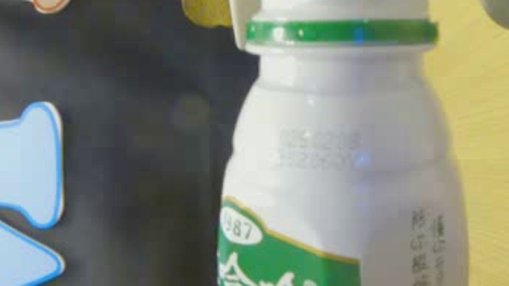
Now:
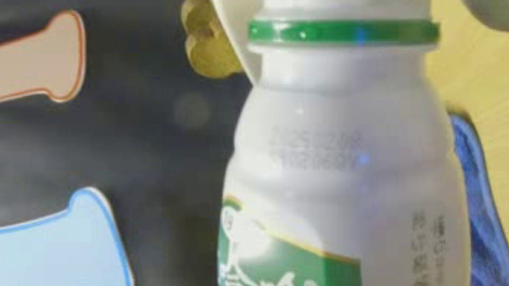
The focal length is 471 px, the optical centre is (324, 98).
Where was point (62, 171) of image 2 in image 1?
[24, 80]
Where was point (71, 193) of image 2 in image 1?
[27, 104]
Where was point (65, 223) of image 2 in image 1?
[12, 133]
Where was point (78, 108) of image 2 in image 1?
[58, 22]
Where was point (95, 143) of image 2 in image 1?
[64, 60]
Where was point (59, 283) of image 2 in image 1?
out of view
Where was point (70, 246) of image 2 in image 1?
[9, 157]
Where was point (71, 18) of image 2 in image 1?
out of view
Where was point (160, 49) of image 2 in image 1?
out of view
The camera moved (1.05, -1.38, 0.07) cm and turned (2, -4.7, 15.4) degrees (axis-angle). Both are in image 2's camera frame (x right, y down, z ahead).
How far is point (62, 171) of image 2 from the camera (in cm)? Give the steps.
In image 1: (24, 80)
Lens distortion: too large to triangulate
Depth by eye ≈ 52.8 cm
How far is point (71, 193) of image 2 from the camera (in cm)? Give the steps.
In image 1: (27, 104)
Lens distortion: too large to triangulate
Depth by eye ≈ 52.2 cm
